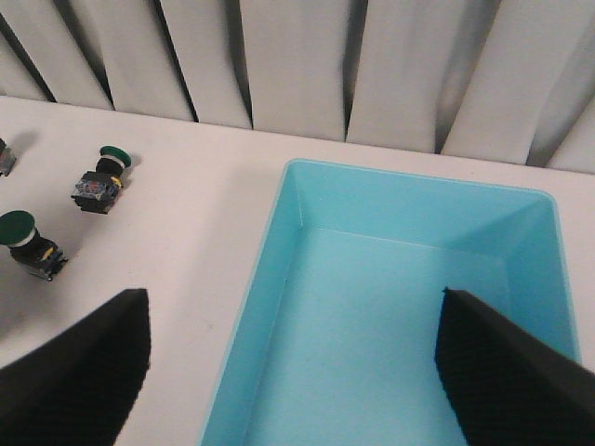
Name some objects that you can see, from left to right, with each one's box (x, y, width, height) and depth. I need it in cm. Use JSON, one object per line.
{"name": "gray curtain", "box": [0, 0, 595, 174], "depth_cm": 45.6}
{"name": "light blue plastic bin", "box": [201, 161, 376, 285], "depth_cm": 43.0}

